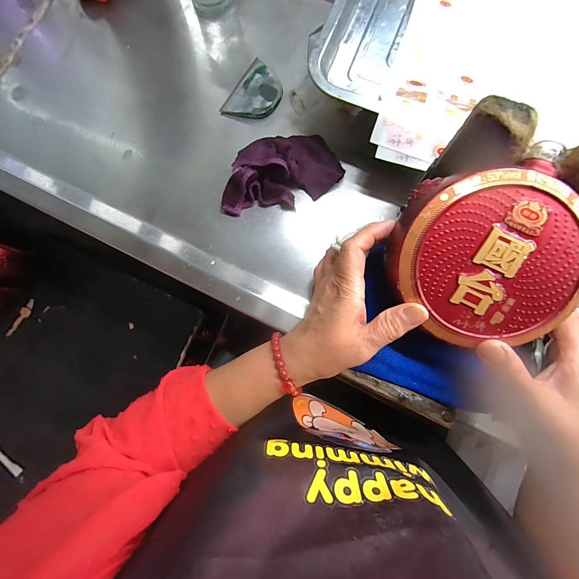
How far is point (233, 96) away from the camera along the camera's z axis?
35.6cm

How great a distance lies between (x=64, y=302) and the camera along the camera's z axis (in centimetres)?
59.0

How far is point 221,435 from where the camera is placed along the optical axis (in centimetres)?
25.4

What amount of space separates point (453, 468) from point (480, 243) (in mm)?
245

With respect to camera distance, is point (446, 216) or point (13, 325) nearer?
point (446, 216)

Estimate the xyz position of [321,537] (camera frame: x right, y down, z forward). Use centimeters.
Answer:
(1.8, 14.2, 16.0)

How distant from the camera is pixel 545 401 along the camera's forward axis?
194mm

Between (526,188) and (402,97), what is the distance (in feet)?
0.515

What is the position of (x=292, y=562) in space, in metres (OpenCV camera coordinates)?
(0.002, 0.146, 0.149)

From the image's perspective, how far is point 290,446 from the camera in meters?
0.220

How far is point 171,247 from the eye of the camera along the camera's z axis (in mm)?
330

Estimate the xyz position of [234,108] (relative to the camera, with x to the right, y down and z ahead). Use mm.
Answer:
(-70, -230, 353)

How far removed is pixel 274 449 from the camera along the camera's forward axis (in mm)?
215

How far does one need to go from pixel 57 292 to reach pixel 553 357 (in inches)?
31.08

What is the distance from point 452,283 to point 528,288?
5.1cm

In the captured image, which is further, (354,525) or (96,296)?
(96,296)

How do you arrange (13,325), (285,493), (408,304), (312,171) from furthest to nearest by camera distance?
(13,325), (312,171), (408,304), (285,493)

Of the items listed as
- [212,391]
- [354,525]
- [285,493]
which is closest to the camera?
[354,525]

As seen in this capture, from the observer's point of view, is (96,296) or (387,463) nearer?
(387,463)

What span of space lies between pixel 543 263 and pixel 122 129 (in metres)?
0.632

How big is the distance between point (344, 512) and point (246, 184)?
305 millimetres

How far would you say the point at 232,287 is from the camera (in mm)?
317

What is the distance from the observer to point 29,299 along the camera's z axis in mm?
571
